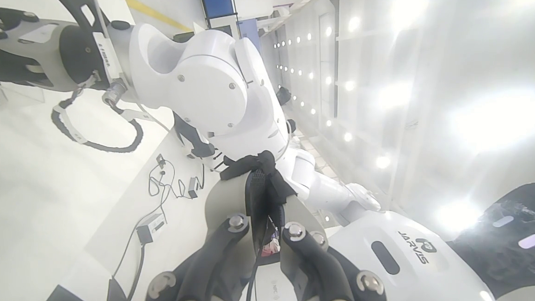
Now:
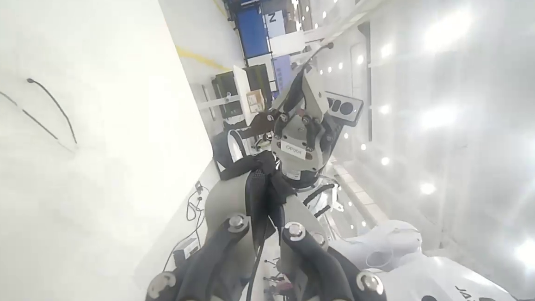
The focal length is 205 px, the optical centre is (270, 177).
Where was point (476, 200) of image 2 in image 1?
[420, 172]
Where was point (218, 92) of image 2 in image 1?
hidden
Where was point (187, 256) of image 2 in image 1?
[153, 233]
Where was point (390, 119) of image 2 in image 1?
[354, 96]
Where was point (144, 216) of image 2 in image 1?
[96, 179]
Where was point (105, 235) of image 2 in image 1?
[48, 195]
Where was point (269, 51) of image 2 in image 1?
[234, 12]
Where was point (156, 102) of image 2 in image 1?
hidden
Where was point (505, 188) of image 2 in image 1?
[444, 161]
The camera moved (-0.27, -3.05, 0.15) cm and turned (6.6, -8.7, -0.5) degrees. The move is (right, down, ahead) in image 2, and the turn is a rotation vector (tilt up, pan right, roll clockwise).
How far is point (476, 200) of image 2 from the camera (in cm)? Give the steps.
In image 1: (420, 172)
Lens distortion: small
With the camera's turn undone = (420, 172) rotated by (-6.6, 8.7, 0.5) degrees = (475, 198)
Parallax in y = 198 − 200 = -2 px, too small to triangulate
Estimated depth ≈ 363.2 cm
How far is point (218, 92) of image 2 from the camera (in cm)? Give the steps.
In image 1: hidden, so can't triangulate
Estimated depth ≈ 324.7 cm
